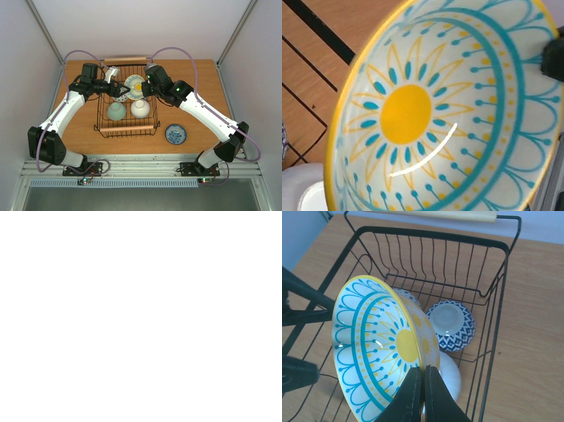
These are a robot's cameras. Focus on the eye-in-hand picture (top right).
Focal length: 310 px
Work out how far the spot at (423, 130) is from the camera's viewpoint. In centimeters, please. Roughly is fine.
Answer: Approx. 17 centimeters
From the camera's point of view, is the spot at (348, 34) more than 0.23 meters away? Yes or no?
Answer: Yes
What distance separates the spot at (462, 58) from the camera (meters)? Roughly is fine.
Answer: Approx. 0.16 meters
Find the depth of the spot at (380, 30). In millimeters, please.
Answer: Approx. 87 millimeters
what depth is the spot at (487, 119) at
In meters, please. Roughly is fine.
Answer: Approx. 0.17 meters
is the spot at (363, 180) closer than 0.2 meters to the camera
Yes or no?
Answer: Yes
